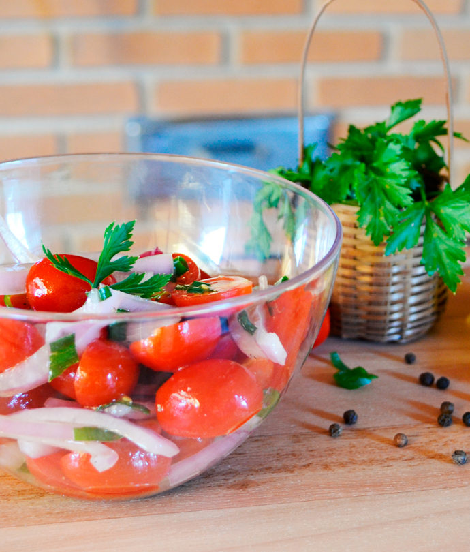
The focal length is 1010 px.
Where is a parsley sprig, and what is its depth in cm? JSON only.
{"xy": [113, 265], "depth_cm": 40.5}
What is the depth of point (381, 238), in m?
0.465
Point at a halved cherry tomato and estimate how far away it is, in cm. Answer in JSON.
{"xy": [123, 471], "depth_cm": 35.7}
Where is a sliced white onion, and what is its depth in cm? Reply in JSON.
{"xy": [103, 423], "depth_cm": 34.3}
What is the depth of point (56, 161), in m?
0.482
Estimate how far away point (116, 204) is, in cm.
50.5
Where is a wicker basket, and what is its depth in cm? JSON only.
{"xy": [382, 289], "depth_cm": 49.4}
